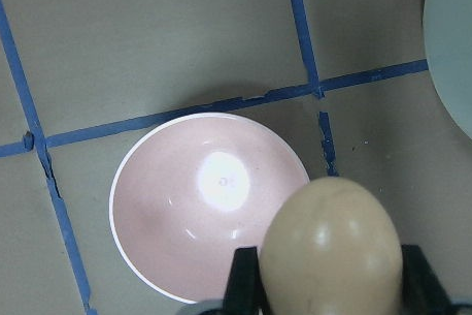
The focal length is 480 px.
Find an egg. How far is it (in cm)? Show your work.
Pixel: (331, 262)
Edges: (260, 264), (402, 264)
Span in the image = 402 - 260 = 142 px
Actual span ≈ 4.3 cm
Depth = focal length × actual span / span in the image = 480 × 4.3 / 142 = 14.5 cm
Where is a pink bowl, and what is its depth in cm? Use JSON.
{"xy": [200, 188], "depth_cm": 40.3}
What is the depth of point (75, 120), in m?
0.398
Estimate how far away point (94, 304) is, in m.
0.427
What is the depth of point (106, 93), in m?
0.395
